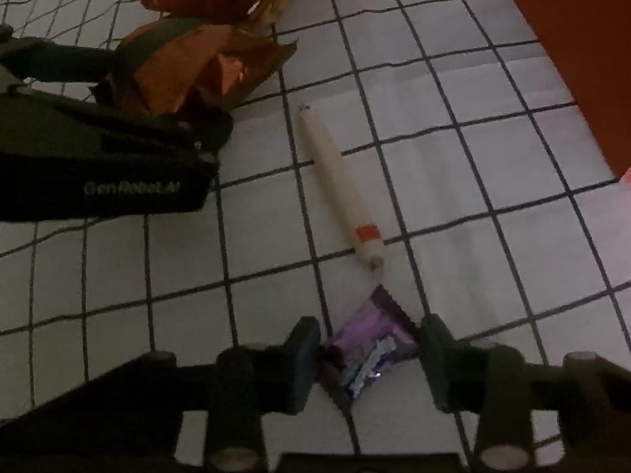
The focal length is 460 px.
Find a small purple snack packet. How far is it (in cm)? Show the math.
Position in the image: (376, 338)
Opposite edges: (321, 382), (404, 312)
Span in the image = sqrt((404 - 321)^2 + (382 - 312)^2) = 109 px
Physical span: about 4.1 cm
Distance from the camera = focal length * physical span / span in the image = 460 * 4.1 / 109 = 17.3 cm
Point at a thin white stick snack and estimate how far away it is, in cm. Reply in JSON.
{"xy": [355, 218], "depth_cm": 18.8}
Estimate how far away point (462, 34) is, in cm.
24.2
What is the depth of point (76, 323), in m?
0.183
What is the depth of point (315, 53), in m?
0.242
